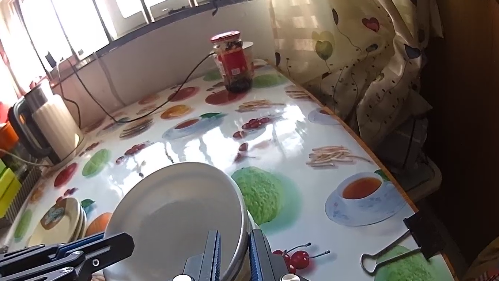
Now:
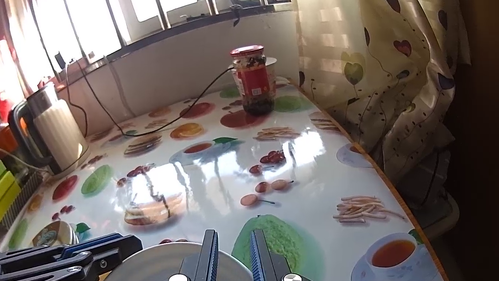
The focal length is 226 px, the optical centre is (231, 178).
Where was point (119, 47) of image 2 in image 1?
[107, 42]
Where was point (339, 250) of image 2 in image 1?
[312, 188]
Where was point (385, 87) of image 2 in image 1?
[354, 60]
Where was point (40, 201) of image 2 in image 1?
[42, 191]
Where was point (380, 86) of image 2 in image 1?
[350, 59]
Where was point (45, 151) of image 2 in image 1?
[44, 143]
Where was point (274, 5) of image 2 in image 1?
out of view
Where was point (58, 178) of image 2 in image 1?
[57, 168]
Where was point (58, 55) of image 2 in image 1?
[48, 55]
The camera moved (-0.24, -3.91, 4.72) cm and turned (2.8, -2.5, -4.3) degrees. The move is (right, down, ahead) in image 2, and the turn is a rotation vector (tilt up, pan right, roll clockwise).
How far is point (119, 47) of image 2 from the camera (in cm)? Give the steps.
Match in image 1: (107, 42)
Lens distortion: too large to triangulate
Depth by eye ≈ 52.9 cm
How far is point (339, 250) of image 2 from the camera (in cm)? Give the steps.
Match in image 1: (312, 188)
Lens distortion: too large to triangulate
Depth by eye ≈ 19.0 cm
